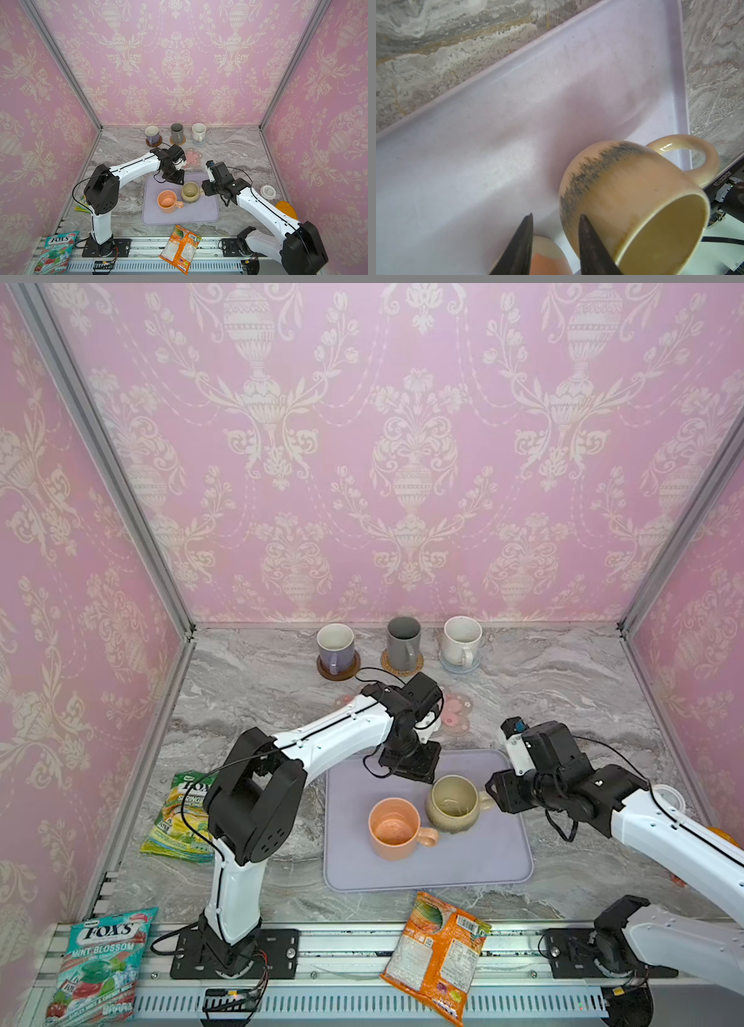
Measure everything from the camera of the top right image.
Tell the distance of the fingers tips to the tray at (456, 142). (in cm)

9.1 cm

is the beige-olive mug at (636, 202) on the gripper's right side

yep

